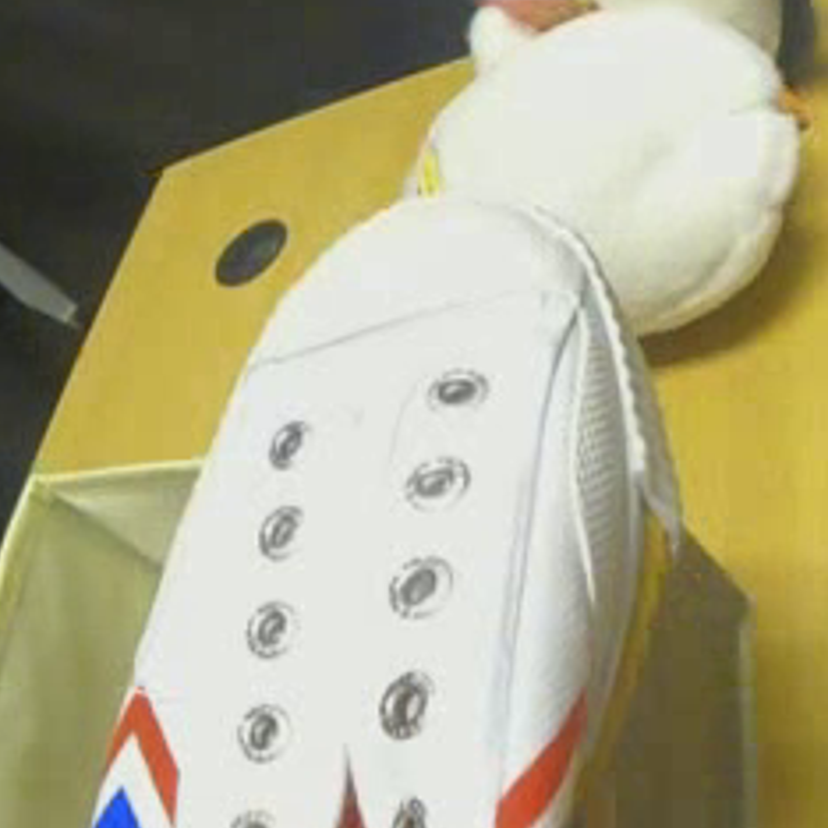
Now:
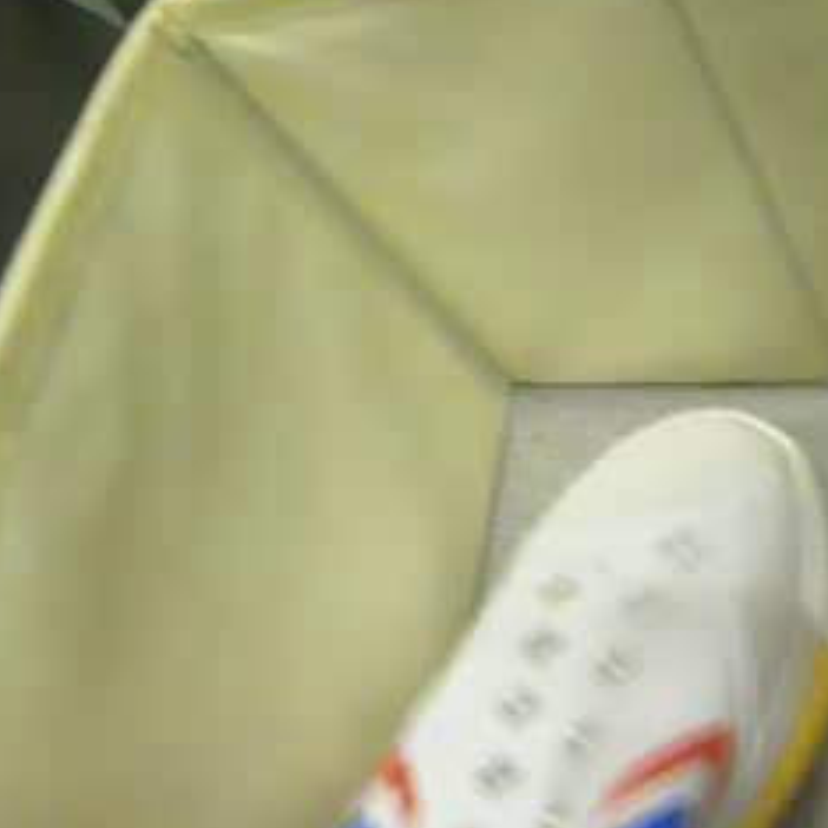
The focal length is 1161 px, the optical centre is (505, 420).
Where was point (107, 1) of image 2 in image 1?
[46, 294]
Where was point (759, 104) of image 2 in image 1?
hidden
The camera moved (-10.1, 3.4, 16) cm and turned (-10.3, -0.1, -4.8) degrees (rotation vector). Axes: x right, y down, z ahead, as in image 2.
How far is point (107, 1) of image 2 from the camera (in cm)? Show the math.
Match in image 1: (46, 294)
Lens distortion: too large to triangulate
Depth ~ 95.3 cm
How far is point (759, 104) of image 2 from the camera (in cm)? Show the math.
Match in image 1: hidden, so can't triangulate
Depth ~ 19.6 cm
